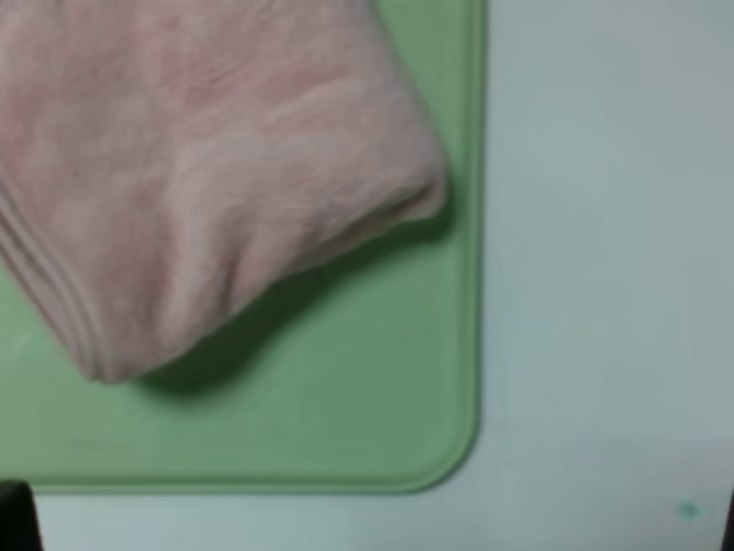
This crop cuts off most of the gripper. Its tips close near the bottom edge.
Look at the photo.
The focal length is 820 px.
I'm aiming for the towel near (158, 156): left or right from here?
left
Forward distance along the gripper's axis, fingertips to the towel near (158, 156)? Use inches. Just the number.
9
